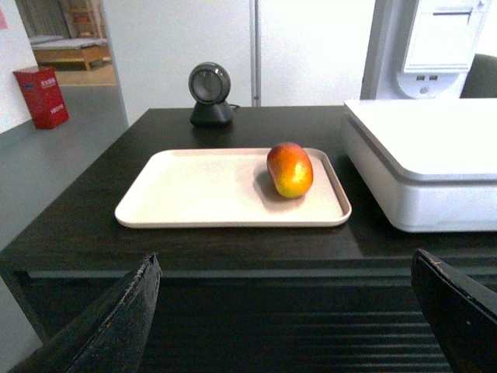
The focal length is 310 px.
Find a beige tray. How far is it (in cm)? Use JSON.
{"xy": [196, 186], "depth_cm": 48.0}
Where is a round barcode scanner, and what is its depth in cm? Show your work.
Pixel: (210, 83)
Opposite edges: (209, 62), (212, 126)
Size in the image = √((212 − 209)² + (126 − 62)²) = 64 px
True size ≈ 13.9 cm
Depth = focal length × true size ÷ size in the image = 310 × 13.9 ÷ 64 = 67.3 cm
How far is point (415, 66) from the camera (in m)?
0.57
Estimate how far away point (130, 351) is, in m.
0.08
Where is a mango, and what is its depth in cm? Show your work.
Pixel: (289, 163)
Opposite edges: (271, 177), (310, 161)
Size in the image = √((310 − 271)² + (177 − 161)²) = 42 px
True size ≈ 5.8 cm
Depth = focal length × true size ÷ size in the image = 310 × 5.8 ÷ 42 = 42.8 cm
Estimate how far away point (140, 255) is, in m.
0.36
